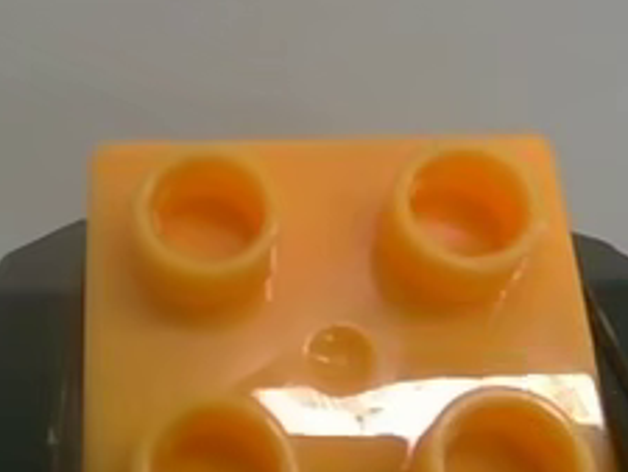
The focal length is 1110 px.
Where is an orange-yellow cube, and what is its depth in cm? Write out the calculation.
Location: (347, 448)
Opposite edges: (84, 407), (598, 399)
Apparent size = √((598 − 84)² + (407 − 399)²) = 514 px
Real size ≈ 3.2 cm
Distance = focal length × real size / apparent size = 1110 × 3.2 / 514 = 6.9 cm
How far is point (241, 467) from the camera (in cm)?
6.8
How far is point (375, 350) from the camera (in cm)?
7.1
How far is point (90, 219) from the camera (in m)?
0.08
